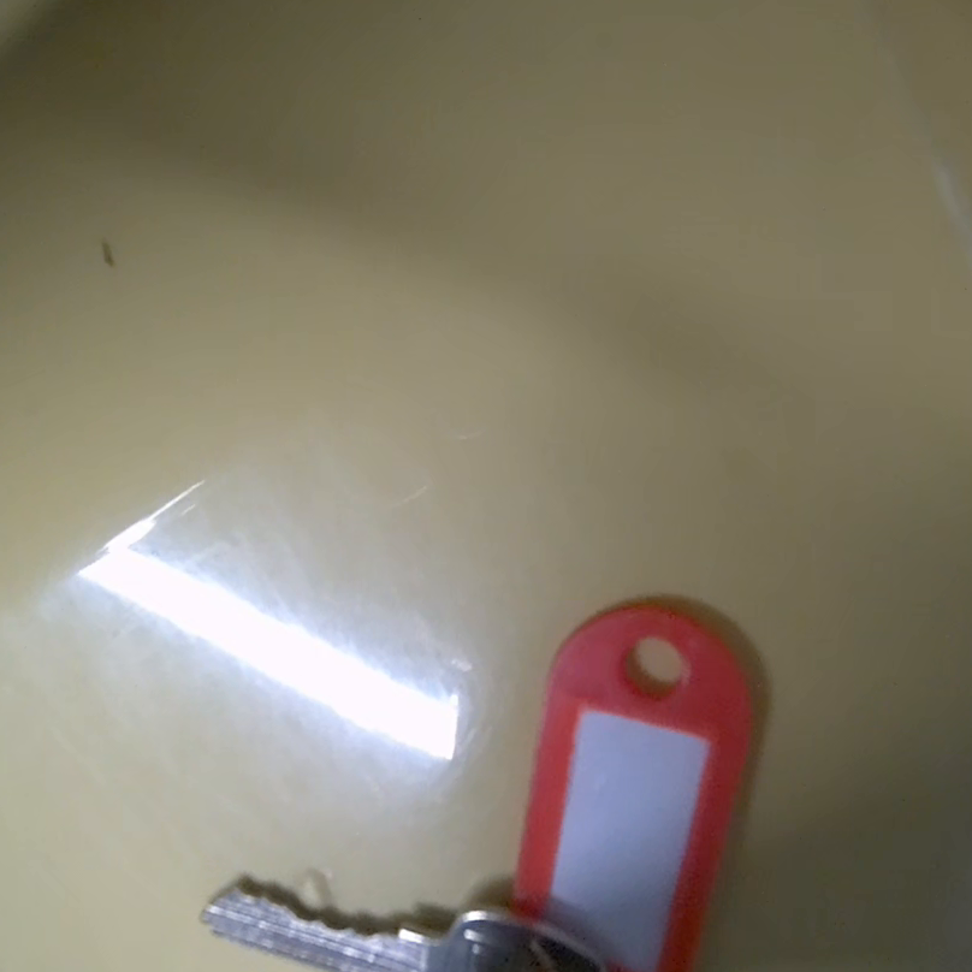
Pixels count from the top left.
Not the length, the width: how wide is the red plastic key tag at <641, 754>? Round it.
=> 2 centimeters.
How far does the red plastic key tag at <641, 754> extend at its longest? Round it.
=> 4 centimeters.
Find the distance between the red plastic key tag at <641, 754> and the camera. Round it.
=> 9 centimeters.
